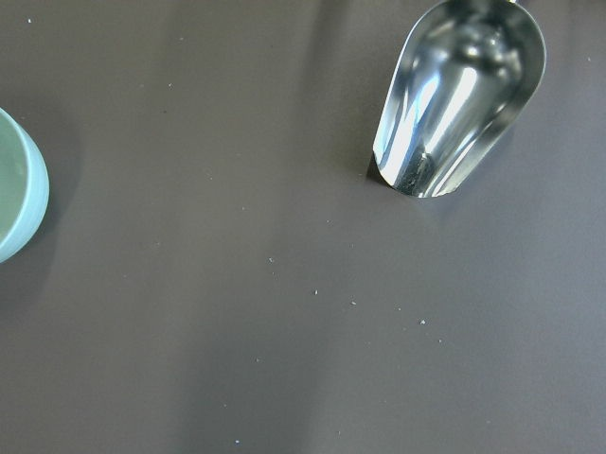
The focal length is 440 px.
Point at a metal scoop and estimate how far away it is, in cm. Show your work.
Position in the image: (470, 68)
Edges: (399, 56), (504, 130)
Size in the image = √((504 − 399)² + (130 − 56)²) = 128 px
Real size ≈ 9.1 cm
Distance = focal length × real size / size in the image = 440 × 9.1 / 128 = 31.3 cm
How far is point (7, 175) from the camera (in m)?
0.36
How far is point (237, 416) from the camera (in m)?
0.32
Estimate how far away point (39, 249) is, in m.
0.35
